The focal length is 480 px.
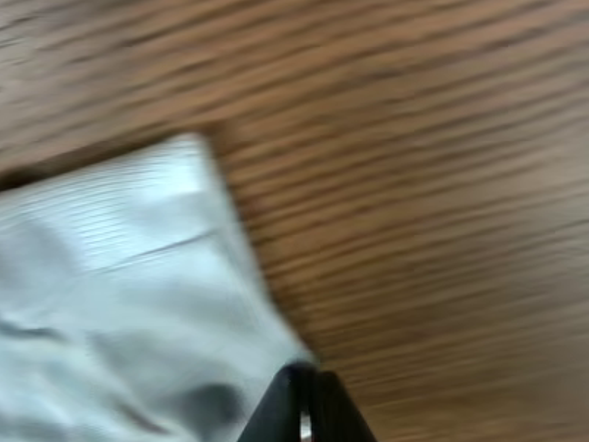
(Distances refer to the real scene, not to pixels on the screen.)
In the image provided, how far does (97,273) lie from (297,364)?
42 millimetres

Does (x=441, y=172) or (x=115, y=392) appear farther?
(x=115, y=392)

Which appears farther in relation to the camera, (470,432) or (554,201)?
(470,432)

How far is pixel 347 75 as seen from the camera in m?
0.07

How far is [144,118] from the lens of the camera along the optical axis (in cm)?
7.0

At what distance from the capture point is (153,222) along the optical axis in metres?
0.08

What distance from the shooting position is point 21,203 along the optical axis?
0.08 meters

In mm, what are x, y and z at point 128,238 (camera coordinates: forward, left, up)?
(80, 27, -3)

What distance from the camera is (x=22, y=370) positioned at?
0.10 metres

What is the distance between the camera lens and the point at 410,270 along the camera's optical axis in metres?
0.09

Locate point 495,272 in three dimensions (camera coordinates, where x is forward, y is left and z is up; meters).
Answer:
(0.086, -0.037, -0.009)

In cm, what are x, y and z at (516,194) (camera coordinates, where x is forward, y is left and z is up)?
(7.7, -3.7, 0.4)

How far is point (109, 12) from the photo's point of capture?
0.06 m

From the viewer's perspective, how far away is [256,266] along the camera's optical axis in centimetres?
8.4

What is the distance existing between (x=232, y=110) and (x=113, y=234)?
0.096ft

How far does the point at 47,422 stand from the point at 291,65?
0.299ft

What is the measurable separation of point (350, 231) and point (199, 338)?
0.04 m

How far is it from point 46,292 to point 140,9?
5.2 centimetres

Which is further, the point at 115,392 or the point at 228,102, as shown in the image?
the point at 115,392

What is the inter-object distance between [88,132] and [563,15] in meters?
0.07

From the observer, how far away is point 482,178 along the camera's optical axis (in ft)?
0.25
